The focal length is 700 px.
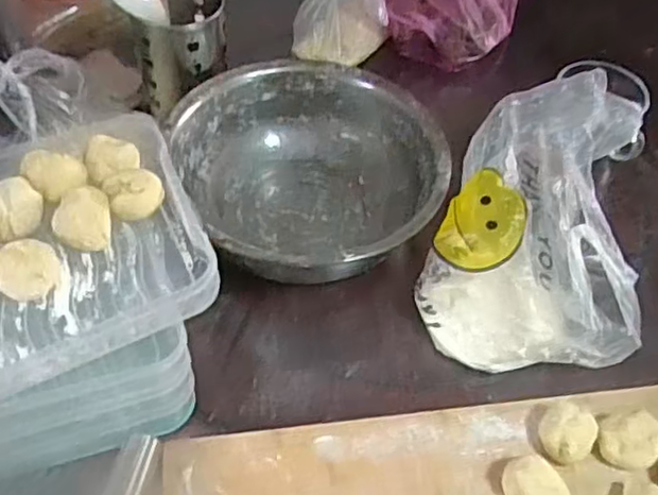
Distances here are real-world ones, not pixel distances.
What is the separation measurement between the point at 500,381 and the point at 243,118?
401 millimetres

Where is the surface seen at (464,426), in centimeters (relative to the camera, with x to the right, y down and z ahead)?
(11.6, 15.3, 59.7)

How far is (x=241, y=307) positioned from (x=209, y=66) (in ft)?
0.911

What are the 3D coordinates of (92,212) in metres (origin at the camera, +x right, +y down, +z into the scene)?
(-0.189, -0.028, 0.560)

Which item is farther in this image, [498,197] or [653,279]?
[653,279]

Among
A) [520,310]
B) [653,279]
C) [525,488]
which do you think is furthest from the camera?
[653,279]

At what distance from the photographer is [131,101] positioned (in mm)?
858

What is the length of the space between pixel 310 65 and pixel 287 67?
0.087 ft

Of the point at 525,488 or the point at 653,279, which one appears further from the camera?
the point at 653,279

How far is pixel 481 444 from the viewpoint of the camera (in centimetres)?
58.7

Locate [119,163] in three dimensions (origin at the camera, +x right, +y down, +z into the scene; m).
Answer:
(-0.183, -0.074, 0.611)

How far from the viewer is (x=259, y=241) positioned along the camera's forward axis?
2.452ft

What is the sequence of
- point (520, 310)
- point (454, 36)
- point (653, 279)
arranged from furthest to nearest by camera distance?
point (454, 36)
point (653, 279)
point (520, 310)

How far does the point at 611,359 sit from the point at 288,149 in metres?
0.420

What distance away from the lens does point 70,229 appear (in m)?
0.569

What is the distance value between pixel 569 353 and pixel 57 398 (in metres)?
0.427

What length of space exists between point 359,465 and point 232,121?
0.407m

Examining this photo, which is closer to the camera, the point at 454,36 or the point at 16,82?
the point at 16,82

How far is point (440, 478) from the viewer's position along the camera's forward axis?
0.563m

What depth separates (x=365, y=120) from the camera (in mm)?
816

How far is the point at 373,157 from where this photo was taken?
0.804 meters

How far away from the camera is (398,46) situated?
968 millimetres

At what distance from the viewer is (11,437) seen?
21.18 inches
